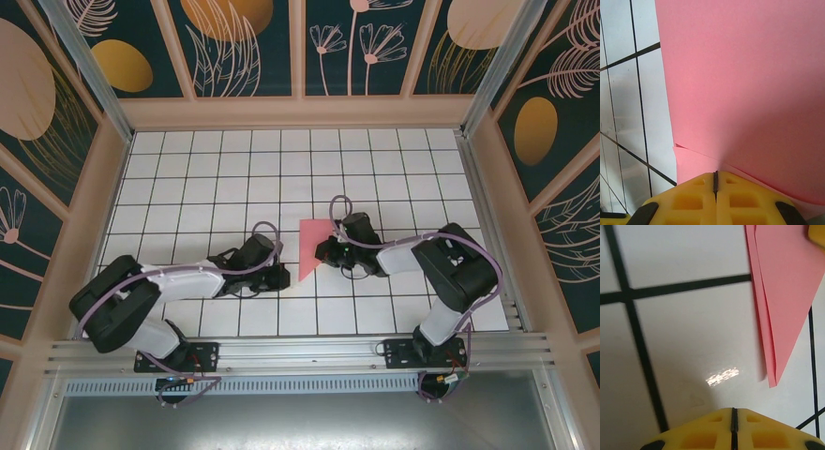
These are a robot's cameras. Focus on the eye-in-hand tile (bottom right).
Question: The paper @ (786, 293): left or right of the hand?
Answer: Should be right.

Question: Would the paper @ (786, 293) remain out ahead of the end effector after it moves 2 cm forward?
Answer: Yes.

